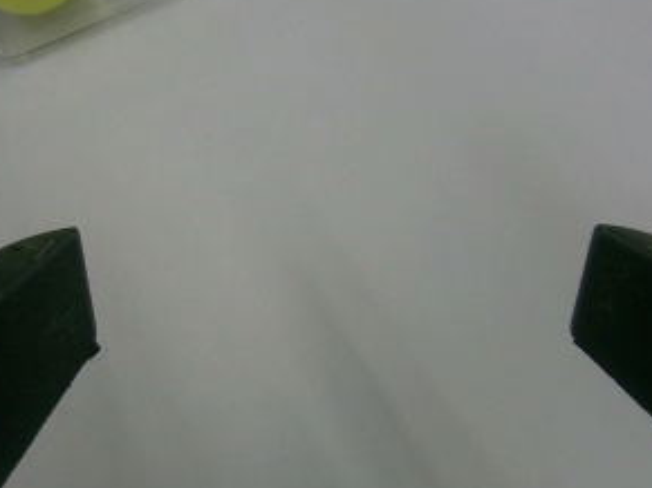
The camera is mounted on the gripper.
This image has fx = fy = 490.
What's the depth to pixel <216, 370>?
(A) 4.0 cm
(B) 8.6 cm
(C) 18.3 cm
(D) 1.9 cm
C
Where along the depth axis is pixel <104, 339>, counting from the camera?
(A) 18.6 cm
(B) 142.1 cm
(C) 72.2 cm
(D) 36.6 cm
A
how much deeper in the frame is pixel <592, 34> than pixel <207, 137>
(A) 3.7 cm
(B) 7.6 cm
A
